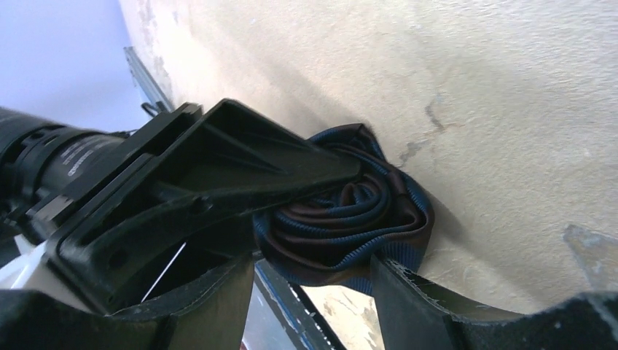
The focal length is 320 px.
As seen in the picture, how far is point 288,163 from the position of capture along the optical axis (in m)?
0.161

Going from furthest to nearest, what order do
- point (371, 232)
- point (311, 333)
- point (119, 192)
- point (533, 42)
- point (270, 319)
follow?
point (270, 319) > point (311, 333) > point (371, 232) > point (119, 192) > point (533, 42)

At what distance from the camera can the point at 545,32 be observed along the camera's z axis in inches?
3.59

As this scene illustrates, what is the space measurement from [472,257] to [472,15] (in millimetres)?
99

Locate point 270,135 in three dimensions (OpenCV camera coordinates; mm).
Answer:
(-24, -23, 169)

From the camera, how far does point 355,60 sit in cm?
15.7

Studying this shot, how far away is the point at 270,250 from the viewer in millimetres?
145

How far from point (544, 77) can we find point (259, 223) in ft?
0.400

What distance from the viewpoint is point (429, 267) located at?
0.167 m

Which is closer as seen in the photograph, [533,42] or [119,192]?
[533,42]

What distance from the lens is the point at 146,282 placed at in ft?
0.466

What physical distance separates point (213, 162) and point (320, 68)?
8.1 centimetres

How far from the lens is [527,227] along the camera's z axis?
4.58 inches

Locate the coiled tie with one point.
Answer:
(350, 219)

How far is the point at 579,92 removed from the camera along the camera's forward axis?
90mm

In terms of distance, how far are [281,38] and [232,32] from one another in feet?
0.254

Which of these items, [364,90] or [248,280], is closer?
[248,280]

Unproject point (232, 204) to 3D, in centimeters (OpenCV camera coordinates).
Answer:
(-3.5, 1.1, 13.6)
